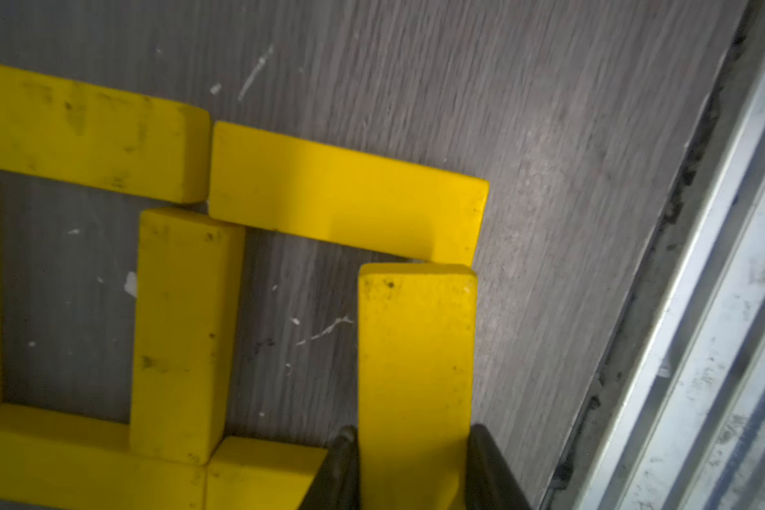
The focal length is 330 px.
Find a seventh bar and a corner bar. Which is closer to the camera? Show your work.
Seventh bar: pixel (414, 344), depth ≈ 7.5 cm
Corner bar: pixel (260, 486), depth ≈ 12.9 cm
Depths: 7.5 < 12.9
Answer: seventh bar
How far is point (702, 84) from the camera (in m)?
0.117
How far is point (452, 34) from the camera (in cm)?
11.2
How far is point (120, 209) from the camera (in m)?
0.121
